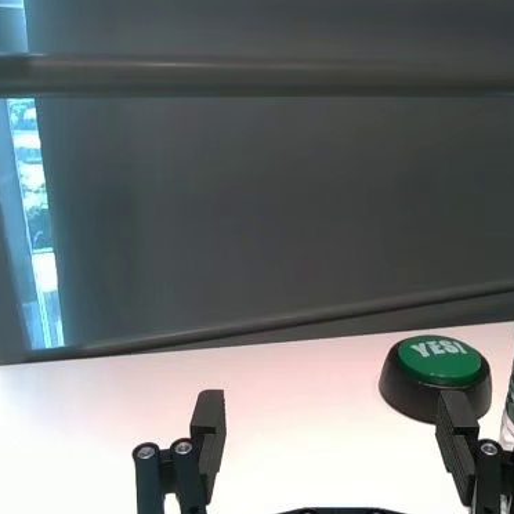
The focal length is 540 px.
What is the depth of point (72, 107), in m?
0.812
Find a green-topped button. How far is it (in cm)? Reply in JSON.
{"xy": [426, 366], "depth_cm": 40.4}
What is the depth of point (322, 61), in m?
0.685
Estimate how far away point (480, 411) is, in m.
0.403
